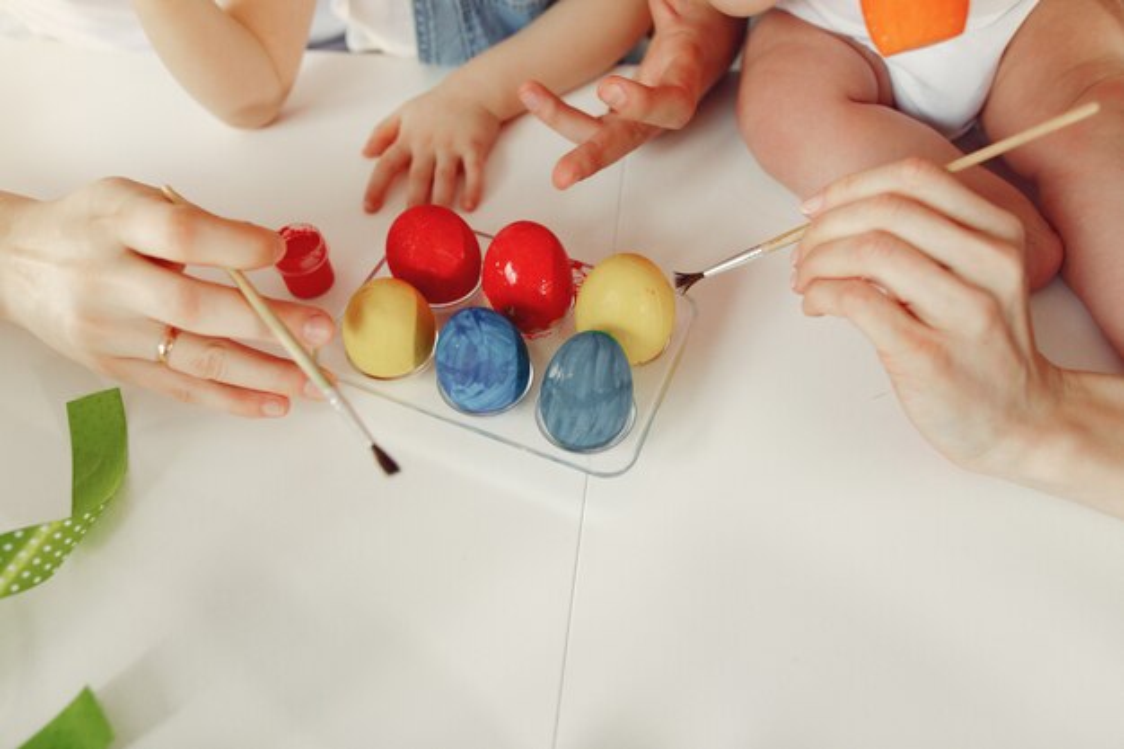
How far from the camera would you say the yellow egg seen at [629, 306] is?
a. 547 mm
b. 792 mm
a
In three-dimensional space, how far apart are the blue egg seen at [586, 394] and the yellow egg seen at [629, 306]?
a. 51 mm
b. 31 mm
a
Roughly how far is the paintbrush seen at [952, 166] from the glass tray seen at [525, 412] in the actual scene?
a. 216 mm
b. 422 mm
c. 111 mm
a
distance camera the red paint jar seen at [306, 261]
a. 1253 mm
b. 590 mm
b
